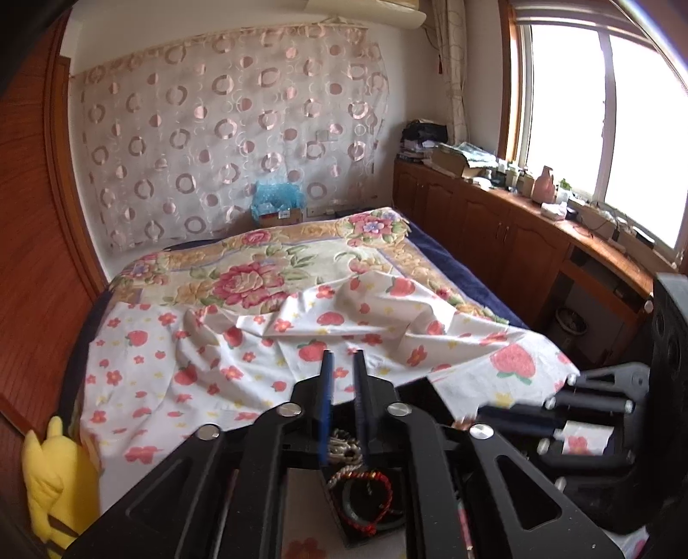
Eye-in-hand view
The spot at pixel <500, 320> appears at a camera distance of 78.0 cm.
The spot at pixel <306, 174> lies at roughly 179.0 cm from the camera.
In camera coordinates, the spot at pixel <258, 240> has a depth of 115.4 cm.
